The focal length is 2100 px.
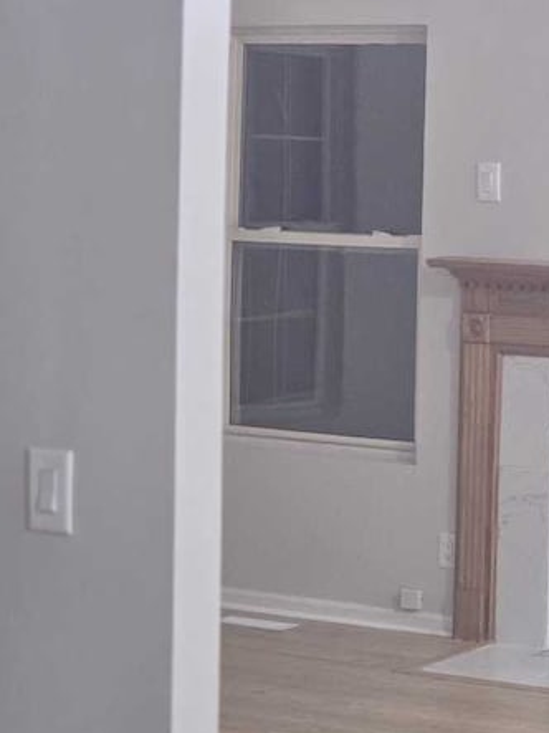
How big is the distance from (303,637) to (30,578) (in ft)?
14.9

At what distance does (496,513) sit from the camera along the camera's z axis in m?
7.37

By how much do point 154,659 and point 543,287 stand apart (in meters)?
4.45

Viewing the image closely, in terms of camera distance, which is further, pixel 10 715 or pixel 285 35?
pixel 285 35

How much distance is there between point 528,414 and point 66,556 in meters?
4.50

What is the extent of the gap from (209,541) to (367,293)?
195 inches

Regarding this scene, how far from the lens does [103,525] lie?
292 centimetres

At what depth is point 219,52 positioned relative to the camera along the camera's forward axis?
9.41 ft

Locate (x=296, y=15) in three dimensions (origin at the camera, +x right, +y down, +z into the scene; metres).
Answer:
(0.08, -1.30, 7.73)

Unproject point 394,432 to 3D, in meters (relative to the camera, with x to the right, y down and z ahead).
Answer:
(0.44, 0.24, 7.77)

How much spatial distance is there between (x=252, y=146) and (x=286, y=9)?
0.59 metres

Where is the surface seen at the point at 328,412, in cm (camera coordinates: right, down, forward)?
(20, 17, 792)

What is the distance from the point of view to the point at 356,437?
25.8 ft

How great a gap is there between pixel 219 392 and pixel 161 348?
125 mm

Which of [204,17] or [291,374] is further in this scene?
[291,374]

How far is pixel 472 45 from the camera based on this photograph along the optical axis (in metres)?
7.37

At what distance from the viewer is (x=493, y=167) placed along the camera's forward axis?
24.1 ft

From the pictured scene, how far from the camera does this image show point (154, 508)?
287cm

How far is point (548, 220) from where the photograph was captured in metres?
7.24

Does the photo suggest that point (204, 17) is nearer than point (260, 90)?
Yes

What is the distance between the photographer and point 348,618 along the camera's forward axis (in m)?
7.77
